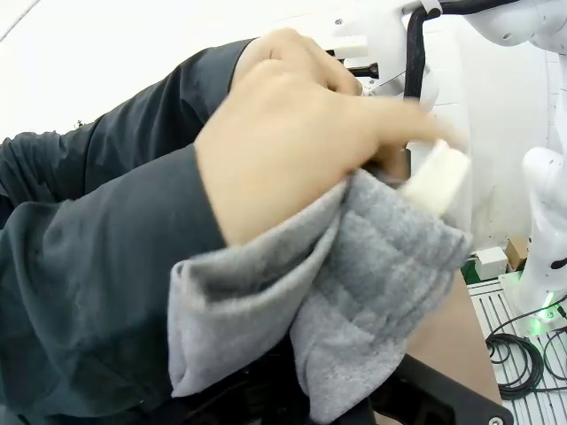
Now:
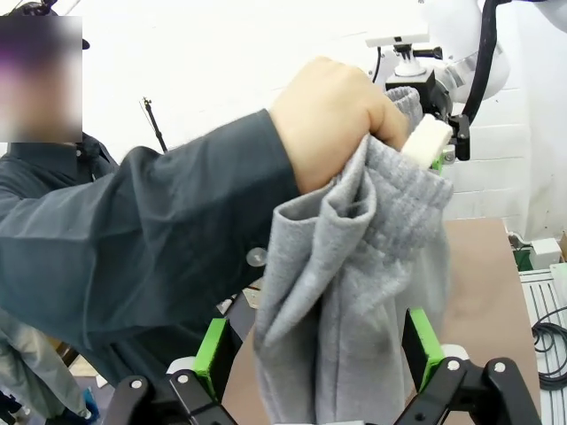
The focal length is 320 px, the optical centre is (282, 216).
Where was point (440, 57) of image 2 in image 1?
[377, 75]
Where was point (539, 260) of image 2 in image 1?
[485, 270]
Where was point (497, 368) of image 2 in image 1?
on the gripper
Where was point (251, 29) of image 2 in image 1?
[188, 50]
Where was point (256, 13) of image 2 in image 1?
[194, 33]
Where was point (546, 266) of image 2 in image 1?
[494, 277]
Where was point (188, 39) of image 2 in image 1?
[125, 60]
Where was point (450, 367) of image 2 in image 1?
on the gripper
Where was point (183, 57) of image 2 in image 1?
[120, 79]
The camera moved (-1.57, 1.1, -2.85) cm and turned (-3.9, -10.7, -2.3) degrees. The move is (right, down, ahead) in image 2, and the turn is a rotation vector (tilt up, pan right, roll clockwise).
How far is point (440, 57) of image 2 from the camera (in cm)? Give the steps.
Same point in image 1: (377, 75)
Lens distortion: too large to triangulate
Depth by eye: about 30.0 cm
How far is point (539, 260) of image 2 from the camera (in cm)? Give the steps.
Same point in image 1: (485, 270)
Lens distortion: too large to triangulate
Depth by eye: about 119.1 cm
